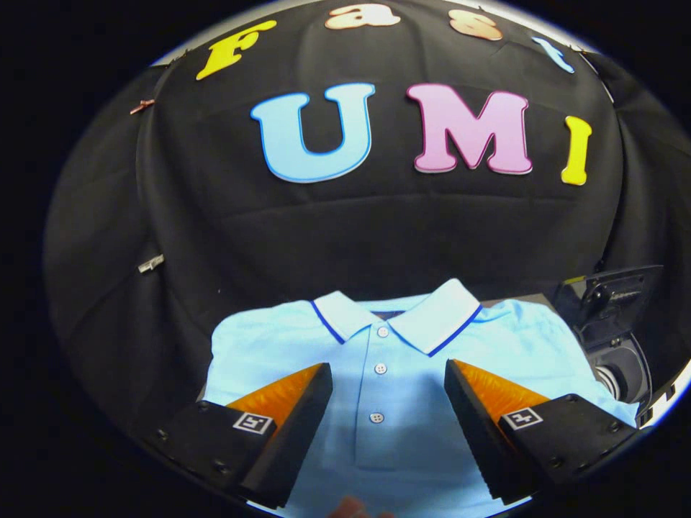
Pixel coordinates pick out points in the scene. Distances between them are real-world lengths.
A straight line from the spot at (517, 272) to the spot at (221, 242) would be 116 cm long.
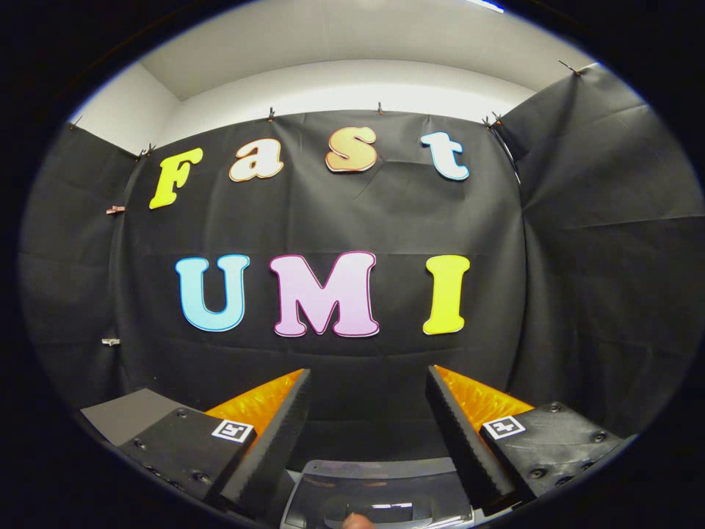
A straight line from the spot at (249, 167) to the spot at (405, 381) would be 114 cm long.
